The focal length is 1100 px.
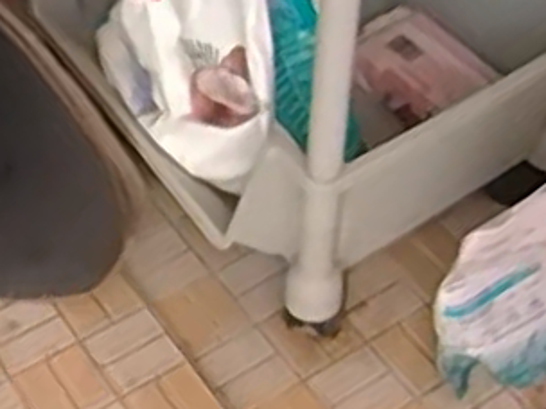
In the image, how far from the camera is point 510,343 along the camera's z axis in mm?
615

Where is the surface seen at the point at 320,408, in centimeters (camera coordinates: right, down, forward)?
(2.8, 12.0, 64.0)

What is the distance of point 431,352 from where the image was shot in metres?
0.66

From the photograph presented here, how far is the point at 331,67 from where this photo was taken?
503 mm

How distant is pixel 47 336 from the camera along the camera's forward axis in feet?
2.19

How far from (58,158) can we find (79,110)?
80mm

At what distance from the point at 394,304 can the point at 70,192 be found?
22.1cm

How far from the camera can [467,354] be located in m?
0.61

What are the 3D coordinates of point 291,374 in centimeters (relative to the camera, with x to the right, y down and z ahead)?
(1.1, 10.2, 65.3)

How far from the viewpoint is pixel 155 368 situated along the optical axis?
657 mm

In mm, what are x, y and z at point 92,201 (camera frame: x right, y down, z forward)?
(-117, -2, 706)

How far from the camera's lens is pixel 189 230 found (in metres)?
0.71

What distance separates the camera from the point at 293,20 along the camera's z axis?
2.042 ft

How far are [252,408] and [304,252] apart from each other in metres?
0.11

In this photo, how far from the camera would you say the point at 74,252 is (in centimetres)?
68.7

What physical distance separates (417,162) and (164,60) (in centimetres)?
15.5
